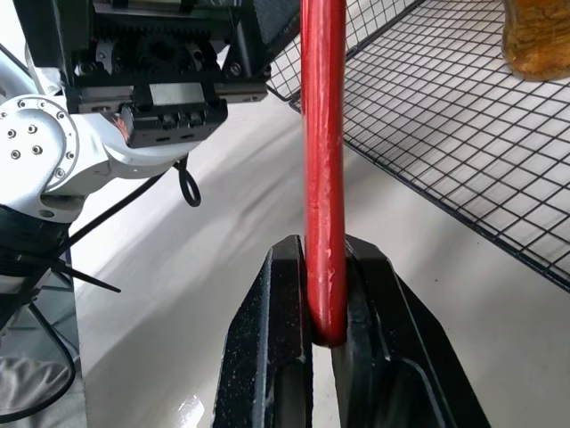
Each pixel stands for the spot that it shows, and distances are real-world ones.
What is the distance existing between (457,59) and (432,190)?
0.13 meters

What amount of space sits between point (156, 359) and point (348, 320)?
0.20m

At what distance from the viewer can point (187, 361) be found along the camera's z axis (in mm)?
212

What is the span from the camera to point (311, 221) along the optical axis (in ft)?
0.21

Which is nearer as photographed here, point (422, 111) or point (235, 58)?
point (235, 58)

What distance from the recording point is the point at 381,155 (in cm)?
23.8

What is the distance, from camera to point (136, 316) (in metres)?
0.27

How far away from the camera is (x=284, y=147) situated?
0.31 m

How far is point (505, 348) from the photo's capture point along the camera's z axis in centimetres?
13.3

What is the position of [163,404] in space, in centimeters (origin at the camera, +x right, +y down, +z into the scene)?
(-6.8, 11.1, 20.1)

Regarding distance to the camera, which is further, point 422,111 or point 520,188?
point 422,111

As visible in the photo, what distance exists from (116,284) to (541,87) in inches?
13.64

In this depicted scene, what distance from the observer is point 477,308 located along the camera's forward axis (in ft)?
0.48

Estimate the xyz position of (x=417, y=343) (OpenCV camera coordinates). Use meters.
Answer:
(0.023, 0.023, 0.060)

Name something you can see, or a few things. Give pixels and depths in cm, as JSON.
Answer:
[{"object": "red handle", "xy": [322, 160], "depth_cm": 6.3}]

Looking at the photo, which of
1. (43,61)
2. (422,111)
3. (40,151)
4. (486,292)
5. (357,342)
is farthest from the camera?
(422,111)

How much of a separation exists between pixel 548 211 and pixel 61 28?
0.20 m

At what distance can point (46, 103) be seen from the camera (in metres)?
0.20
